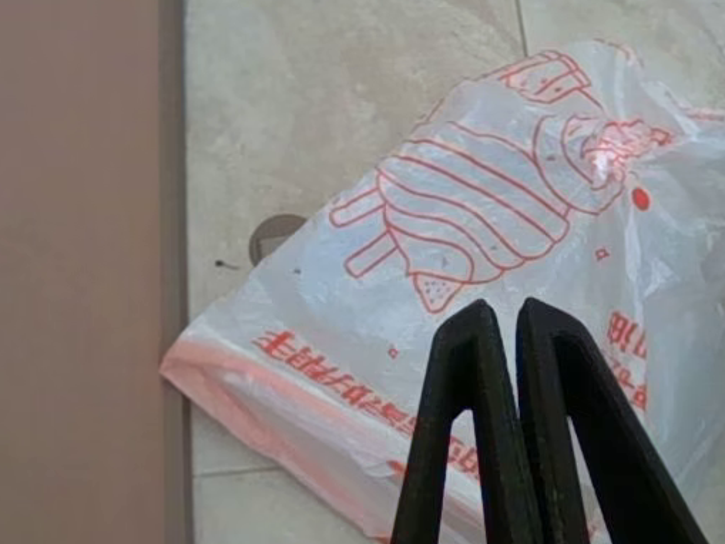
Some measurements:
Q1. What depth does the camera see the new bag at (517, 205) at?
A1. 26.7 inches.

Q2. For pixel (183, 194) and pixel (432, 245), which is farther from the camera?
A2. Pixel (183, 194).

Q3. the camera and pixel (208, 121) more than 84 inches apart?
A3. Nope.

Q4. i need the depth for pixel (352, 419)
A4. 25.2 inches.

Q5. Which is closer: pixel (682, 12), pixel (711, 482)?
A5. Pixel (711, 482).

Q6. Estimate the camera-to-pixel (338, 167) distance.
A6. 34.4 inches.

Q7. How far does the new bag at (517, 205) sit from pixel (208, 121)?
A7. 13.8 inches.

